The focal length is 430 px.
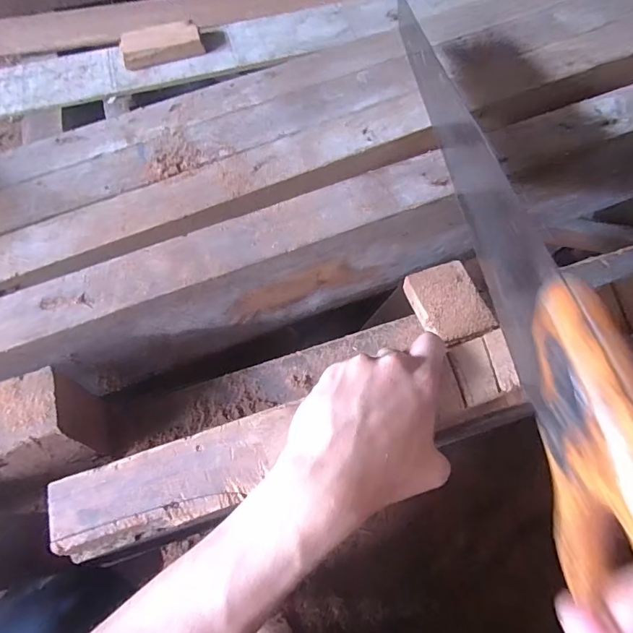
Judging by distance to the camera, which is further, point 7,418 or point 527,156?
point 527,156

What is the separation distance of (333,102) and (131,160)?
207 mm

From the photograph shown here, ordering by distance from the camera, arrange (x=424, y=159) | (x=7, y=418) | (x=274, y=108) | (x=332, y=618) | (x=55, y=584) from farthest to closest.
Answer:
(x=332, y=618) → (x=274, y=108) → (x=424, y=159) → (x=7, y=418) → (x=55, y=584)

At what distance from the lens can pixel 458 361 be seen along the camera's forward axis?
0.279 metres

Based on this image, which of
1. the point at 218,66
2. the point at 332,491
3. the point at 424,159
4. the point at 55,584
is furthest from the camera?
the point at 218,66

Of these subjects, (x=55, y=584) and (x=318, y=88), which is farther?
(x=318, y=88)

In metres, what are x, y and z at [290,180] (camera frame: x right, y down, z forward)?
(-0.024, -0.123, 0.388)

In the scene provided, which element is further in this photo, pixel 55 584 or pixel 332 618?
pixel 332 618

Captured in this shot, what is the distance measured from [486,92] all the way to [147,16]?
67.2 centimetres

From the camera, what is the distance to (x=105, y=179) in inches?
15.86

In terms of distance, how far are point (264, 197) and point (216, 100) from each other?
0.480 ft

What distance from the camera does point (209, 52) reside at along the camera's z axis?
2.320ft

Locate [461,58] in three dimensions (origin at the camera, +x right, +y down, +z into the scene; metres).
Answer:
(0.151, -0.270, 0.449)

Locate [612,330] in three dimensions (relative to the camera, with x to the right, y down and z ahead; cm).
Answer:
(11.3, 0.5, 16.4)

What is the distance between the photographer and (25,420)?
1.040 feet

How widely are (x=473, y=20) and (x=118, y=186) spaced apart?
0.430m

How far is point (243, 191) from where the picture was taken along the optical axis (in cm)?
38.4

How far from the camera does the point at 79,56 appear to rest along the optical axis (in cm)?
73.0

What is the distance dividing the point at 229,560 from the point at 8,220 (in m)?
0.357

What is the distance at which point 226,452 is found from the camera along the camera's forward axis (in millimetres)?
285

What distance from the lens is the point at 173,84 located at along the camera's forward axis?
690mm

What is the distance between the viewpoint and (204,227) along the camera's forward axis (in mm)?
370

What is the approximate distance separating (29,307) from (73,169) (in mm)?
148
